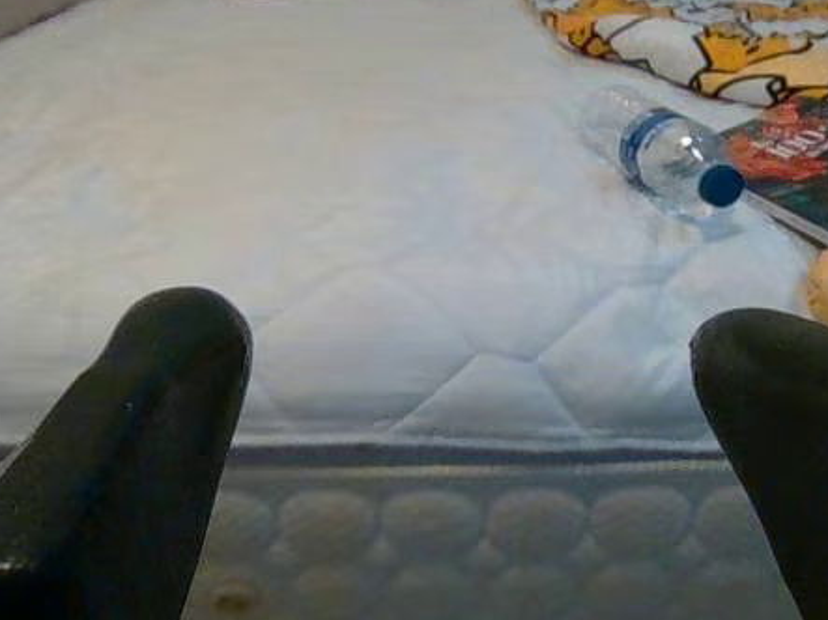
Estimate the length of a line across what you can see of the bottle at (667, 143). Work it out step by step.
True size ≈ 6.1 cm
Endpoints: (634, 183), (688, 119)
Size in pixels = √((688 − 634)² + (183 − 119)²) = 84 px
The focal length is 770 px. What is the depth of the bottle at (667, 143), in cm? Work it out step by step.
Depth = focal length × true size / size in pixels = 770 × 6.1 / 84 = 55.9 cm
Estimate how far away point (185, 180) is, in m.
0.631
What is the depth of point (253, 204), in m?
0.589
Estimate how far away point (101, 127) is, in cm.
73.5
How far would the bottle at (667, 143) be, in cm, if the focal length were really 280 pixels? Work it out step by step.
Depth = focal length × true size / size in pixels = 280 × 6.1 / 84 = 20.3 cm
